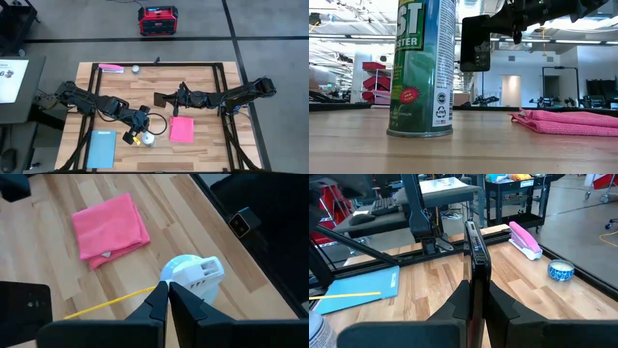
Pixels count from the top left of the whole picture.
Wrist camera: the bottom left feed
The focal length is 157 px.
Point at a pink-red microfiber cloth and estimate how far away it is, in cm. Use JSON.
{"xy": [109, 229], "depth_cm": 37.4}
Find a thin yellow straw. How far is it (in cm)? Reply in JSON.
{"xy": [111, 302], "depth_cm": 32.9}
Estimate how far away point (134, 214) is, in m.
0.379
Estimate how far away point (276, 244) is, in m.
0.335
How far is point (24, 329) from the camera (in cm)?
18.6
